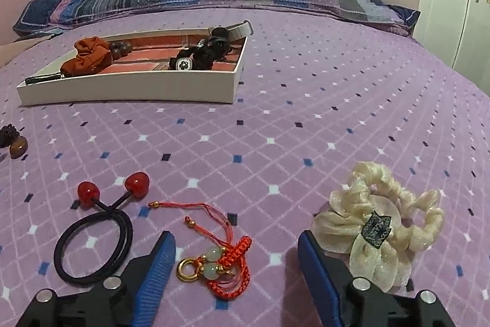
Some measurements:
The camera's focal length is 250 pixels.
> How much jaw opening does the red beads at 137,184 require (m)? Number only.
0.016
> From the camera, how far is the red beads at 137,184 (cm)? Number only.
14.3
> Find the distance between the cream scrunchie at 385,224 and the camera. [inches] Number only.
4.4
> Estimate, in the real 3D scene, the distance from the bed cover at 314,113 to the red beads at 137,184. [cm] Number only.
18.3
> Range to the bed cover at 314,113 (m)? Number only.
0.236
